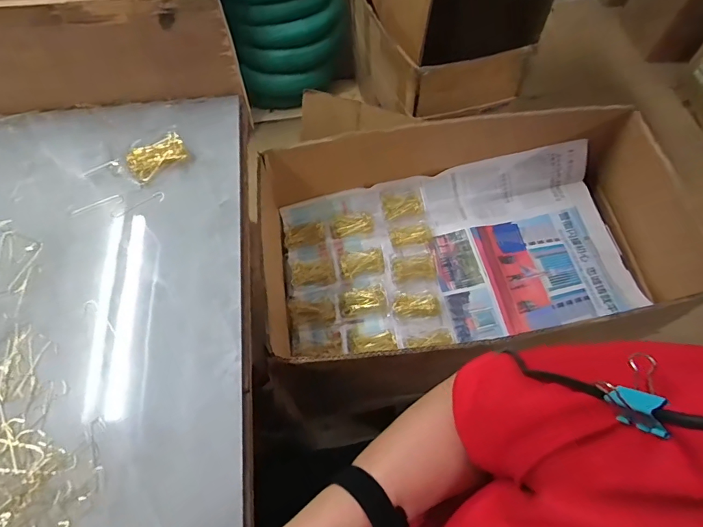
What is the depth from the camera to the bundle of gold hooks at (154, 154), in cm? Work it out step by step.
Edge pixels: (128, 171), (182, 139)
Real size parallel to the image plane ≈ 7.8 cm
Size in the image = √((182 - 128)² + (171 - 139)²) = 63 px
Focal length ≈ 440 px
Distance from the camera = focal length × real size / size in the image = 440 × 7.8 / 63 = 54.5 cm
